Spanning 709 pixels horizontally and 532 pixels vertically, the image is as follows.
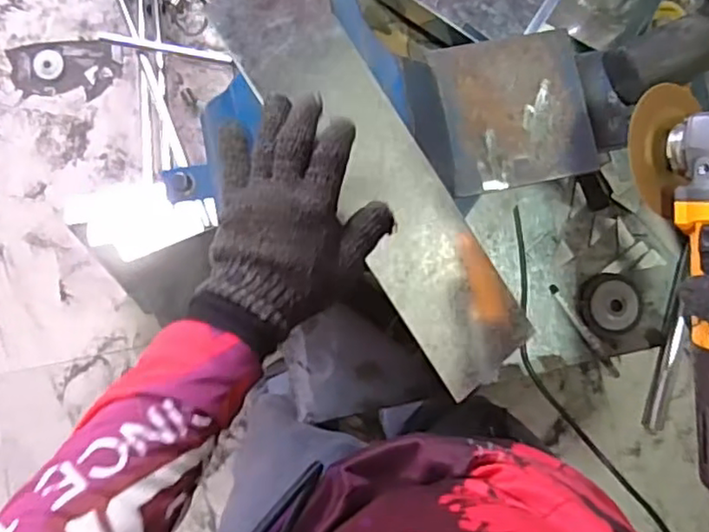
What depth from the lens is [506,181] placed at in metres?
0.615

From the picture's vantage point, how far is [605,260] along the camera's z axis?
0.816m

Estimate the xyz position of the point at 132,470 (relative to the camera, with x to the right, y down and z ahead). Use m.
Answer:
(-0.119, 0.106, 0.366)

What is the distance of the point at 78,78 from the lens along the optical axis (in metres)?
1.293

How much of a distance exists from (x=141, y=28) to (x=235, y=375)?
40.06 inches

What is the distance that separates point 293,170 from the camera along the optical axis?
459 mm

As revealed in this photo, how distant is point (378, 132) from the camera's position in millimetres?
533

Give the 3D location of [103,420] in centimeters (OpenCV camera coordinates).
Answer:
(-14.1, 8.3, 38.0)

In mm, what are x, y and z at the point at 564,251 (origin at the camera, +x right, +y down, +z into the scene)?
(270, -24, 810)

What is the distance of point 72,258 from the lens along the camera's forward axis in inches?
52.20

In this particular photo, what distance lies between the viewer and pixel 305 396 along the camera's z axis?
31.67 inches

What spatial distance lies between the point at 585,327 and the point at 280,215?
507 mm

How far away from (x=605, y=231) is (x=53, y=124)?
1.095 meters

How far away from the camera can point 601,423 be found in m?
1.392

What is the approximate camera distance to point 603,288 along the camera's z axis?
81.0cm

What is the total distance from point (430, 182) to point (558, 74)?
0.636ft

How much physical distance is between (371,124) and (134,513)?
331 mm
